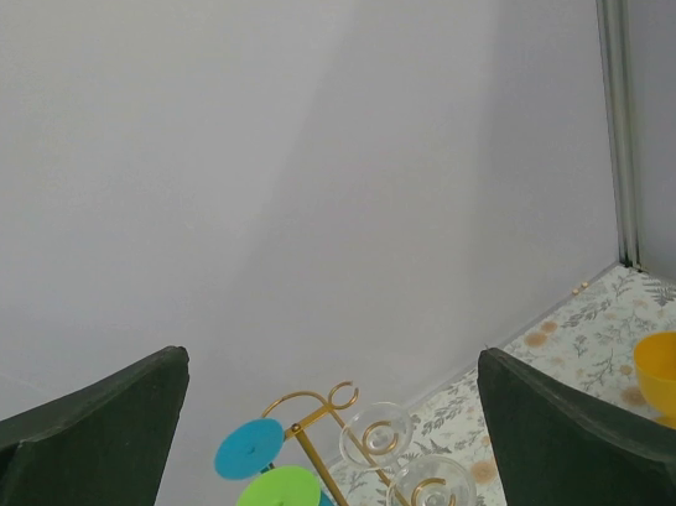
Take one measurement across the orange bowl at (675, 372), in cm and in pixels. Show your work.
Actual size ≈ 10.4 cm
Edges: (675, 332), (675, 416)
Size in the image = 416 − 332 = 84 px
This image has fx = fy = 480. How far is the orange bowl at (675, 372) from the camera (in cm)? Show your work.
Depth = focal length × actual size ÷ size in the image = 480 × 10.4 ÷ 84 = 59.4 cm
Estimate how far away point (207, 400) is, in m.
0.72
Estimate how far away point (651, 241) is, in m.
0.93
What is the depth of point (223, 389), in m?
0.72
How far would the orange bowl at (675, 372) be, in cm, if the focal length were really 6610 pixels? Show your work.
Depth = focal length × actual size ÷ size in the image = 6610 × 10.4 ÷ 84 = 818.4 cm
